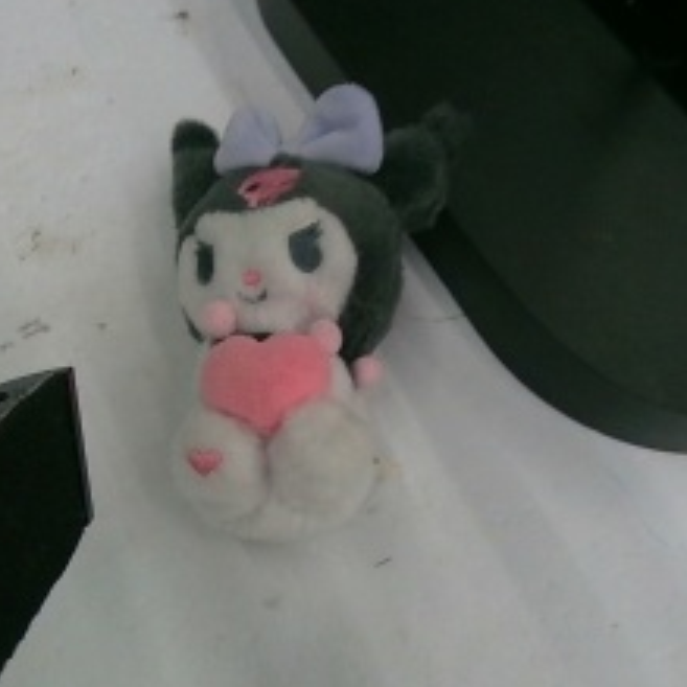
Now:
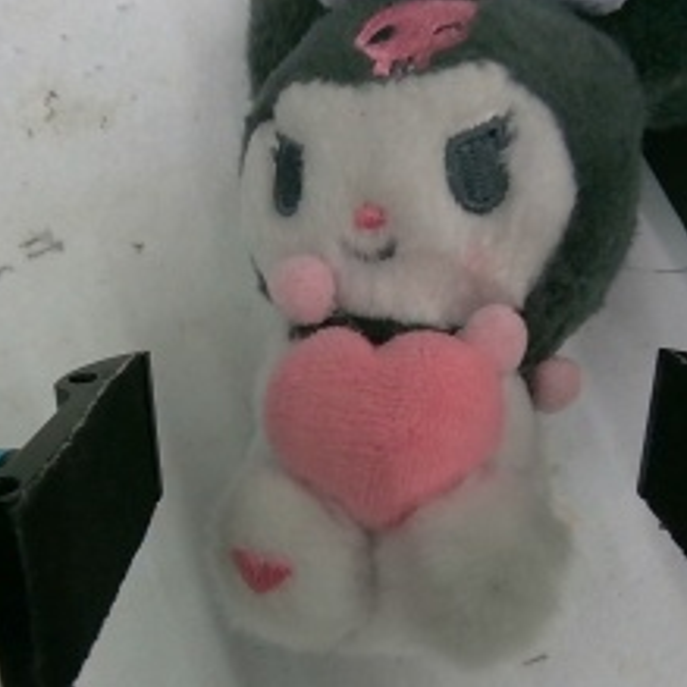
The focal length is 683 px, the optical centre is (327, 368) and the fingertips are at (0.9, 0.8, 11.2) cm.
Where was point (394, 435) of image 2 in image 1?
[271, 376]
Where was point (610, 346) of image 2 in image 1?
[412, 365]
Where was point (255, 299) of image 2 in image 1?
[183, 352]
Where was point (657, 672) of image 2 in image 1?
[461, 560]
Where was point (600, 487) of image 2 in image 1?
[413, 451]
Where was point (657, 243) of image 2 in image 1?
[431, 301]
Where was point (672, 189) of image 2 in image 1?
[442, 271]
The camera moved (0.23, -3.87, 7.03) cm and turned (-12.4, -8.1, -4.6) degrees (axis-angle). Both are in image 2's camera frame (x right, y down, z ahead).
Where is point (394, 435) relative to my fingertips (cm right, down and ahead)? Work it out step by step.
In image 1: (271, 376)
Lens distortion: small
With the camera's turn undone = (271, 376) rotated by (12.4, 8.1, 4.6) degrees = (373, 225)
Shift in y = 225 - 435 = -210 px
Pixels from centre = 225 - 368 = -143 px
Depth = (focal length * move down - pixels from centre * move ahead) / shift = (683 * (-3.87) - (-143) * 7.03) / (-210) = (-2643.21 - (-1005.29)) / (-210) = -1637.92 / (-210) = 7.8 cm
Right of the camera = (x - centre x) * depth / focal length = (394 - 327) * 7.8 / 683 = 0.8 cm
Down from the camera = (y - centre y) * depth / focal length = (435 - 368) * 7.8 / 683 = 0.8 cm
From the fingertips = (right, down, depth) - fingertips = (0.8, 0.8, 7.8) - (0.9, 0.8, 11.2) = (-0.1, 0.0, -3.4) cm
Between the fingers? maybe
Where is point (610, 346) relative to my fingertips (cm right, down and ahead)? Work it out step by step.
In image 1: (412, 365)
Lens distortion: small
With the camera's turn undone = (412, 365) rotated by (12.4, 8.1, 4.6) degrees = (522, 224)
Shift in y = 224 - 346 = -122 px
Pixels from centre = 224 - 368 = -144 px
Depth = (focal length * move down - pixels from centre * move ahead) / shift = (683 * (-3.87) - (-144) * 7.03) / (-122) = (-2643.21 - (-1012.32)) / (-122) = -1630.89 / (-122) = 13.4 cm
Right of the camera = (x - centre x) * depth / focal length = (610 - 327) * 13.4 / 683 = 5.6 cm
Down from the camera = (y - centre y) * depth / focal length = (346 - 368) * 13.4 / 683 = -0.4 cm
From the fingertips = (right, down, depth) - fingertips = (5.6, -0.4, 13.4) - (0.9, 0.8, 11.2) = (4.7, -1.2, 2.2) cm
Between the fingers? no
